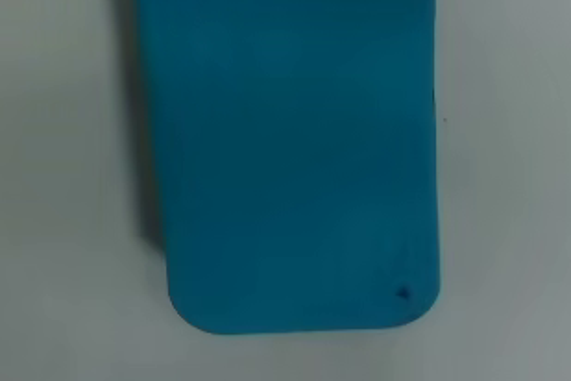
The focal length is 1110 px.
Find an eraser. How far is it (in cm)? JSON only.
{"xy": [276, 17], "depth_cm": 18.6}
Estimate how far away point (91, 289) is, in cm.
23.0
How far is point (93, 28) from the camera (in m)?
0.21
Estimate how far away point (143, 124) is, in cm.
21.7
